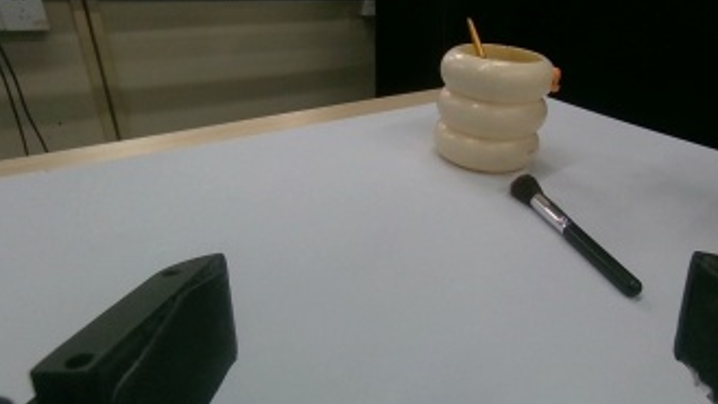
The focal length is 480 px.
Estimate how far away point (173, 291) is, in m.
0.072
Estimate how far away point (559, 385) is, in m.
0.230
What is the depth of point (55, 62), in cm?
120.9
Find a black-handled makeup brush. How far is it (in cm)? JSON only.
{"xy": [527, 188], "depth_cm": 39.0}
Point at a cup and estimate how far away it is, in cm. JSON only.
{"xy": [496, 86], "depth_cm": 39.2}
